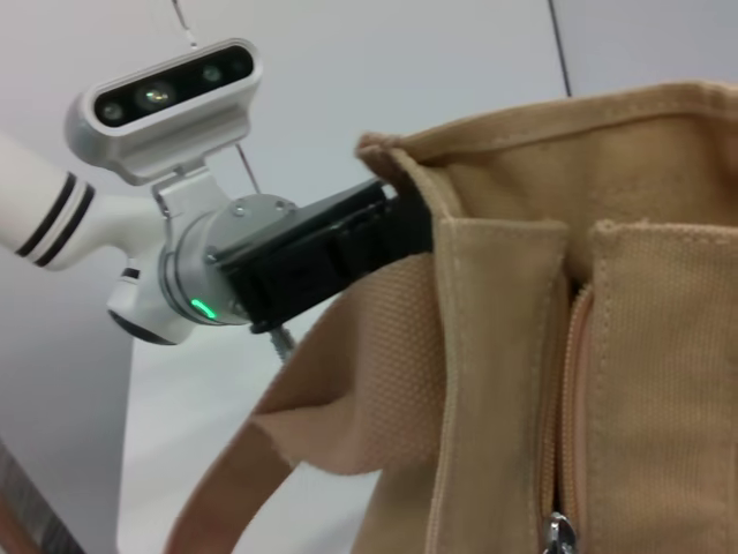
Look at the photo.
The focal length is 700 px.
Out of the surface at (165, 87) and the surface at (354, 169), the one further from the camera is the surface at (354, 169).
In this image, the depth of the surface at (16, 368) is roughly 85.7 centimeters.
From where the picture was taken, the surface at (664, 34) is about 79.1 centimeters away.
